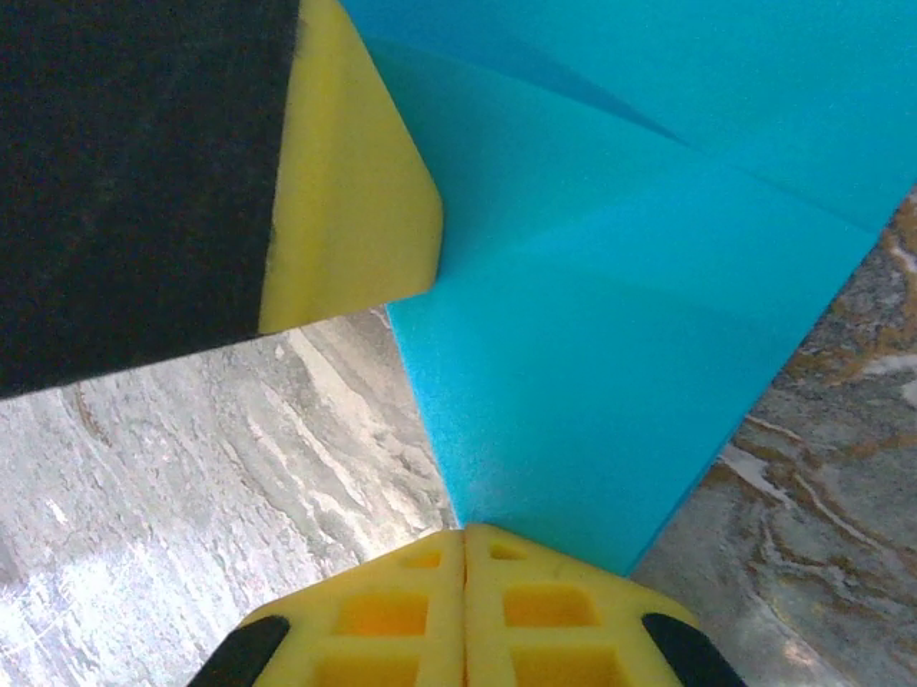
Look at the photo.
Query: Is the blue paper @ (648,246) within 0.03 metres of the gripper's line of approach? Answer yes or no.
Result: no
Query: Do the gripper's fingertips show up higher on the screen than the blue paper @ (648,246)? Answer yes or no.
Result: no
